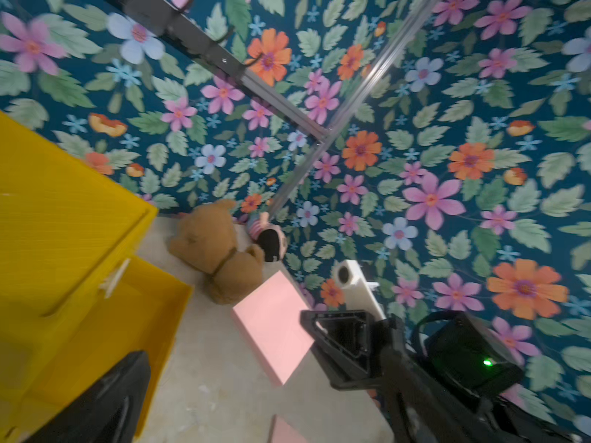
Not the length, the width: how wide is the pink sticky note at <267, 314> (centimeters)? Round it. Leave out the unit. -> 6
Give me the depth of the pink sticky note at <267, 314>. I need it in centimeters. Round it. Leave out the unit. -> 24
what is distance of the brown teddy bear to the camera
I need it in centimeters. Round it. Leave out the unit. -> 55
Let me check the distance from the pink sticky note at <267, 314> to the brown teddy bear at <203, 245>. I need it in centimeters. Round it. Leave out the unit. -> 34
